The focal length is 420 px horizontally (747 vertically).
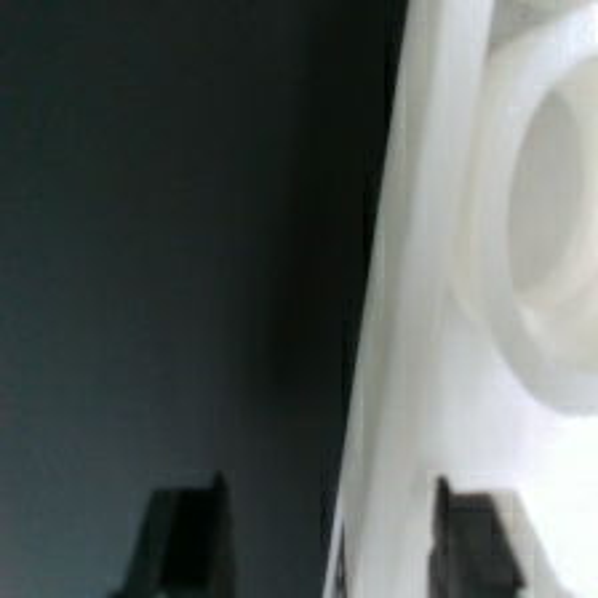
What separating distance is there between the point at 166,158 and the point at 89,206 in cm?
1.9

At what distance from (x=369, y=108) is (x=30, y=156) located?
0.245 ft

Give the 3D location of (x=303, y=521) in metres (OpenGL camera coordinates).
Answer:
(0.000, -0.031, -0.100)

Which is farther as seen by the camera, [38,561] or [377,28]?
[38,561]

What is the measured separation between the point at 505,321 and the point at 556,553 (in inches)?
1.85

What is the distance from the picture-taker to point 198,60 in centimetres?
8.9

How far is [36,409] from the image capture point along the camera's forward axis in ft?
0.332

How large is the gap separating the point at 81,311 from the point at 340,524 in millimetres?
66

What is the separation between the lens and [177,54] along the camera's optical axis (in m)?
0.089

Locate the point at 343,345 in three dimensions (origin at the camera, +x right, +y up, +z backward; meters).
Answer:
(0.009, -0.007, -0.095)

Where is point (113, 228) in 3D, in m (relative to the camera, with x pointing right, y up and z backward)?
(-0.042, 0.008, -0.095)

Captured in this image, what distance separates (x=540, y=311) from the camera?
8.5 cm

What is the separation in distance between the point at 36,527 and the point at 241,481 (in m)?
0.053

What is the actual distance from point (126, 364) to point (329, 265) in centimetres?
4.9

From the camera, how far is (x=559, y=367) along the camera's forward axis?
7.3cm

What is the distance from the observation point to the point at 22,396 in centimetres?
10.1

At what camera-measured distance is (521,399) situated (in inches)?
3.67

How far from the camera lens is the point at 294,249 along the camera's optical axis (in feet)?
0.304

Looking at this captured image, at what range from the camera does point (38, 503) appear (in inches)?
4.11
